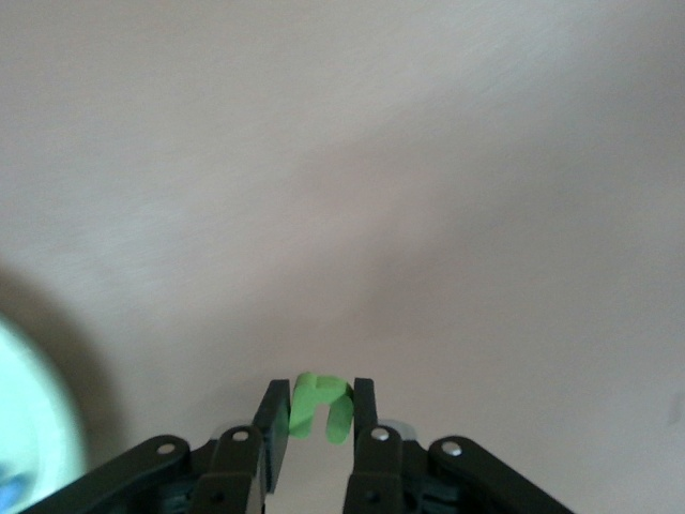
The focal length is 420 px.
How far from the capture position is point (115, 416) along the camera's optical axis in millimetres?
221

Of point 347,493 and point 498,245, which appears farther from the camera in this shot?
point 498,245

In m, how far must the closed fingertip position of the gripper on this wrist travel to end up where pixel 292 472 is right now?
0.093

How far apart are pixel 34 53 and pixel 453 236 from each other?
0.218 meters

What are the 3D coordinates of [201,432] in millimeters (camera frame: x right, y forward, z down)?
(-79, 226, 94)

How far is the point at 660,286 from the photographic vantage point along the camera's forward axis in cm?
22.9

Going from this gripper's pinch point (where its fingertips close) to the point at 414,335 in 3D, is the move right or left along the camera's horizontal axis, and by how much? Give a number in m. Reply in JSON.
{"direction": "right", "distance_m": 0.048}

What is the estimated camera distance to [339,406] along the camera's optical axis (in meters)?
0.160

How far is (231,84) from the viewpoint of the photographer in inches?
7.78

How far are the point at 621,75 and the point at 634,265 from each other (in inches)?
3.91

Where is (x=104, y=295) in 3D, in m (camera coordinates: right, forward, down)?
(-0.123, 0.210, 0.017)

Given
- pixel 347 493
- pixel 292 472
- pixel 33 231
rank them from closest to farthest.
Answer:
pixel 347 493, pixel 33 231, pixel 292 472

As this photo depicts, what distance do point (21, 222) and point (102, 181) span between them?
45mm

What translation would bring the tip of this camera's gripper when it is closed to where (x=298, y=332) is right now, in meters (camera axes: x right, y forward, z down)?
(-0.015, 0.056, -0.025)

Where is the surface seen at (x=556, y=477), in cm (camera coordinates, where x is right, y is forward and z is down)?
(12.6, 24.6, 12.9)

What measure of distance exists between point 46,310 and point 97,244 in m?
0.044

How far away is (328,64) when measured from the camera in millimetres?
199

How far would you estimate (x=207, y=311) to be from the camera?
8.48 inches

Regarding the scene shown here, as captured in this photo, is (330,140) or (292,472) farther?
(292,472)

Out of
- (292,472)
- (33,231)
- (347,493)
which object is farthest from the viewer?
(292,472)

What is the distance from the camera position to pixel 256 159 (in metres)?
0.204

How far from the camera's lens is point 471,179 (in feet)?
0.696

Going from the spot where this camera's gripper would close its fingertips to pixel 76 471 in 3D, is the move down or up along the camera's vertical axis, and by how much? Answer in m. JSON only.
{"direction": "down", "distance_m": 0.039}

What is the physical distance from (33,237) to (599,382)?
0.314 m

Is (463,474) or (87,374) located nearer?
(463,474)

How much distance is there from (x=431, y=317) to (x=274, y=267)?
0.088m

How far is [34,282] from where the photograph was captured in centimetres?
20.7
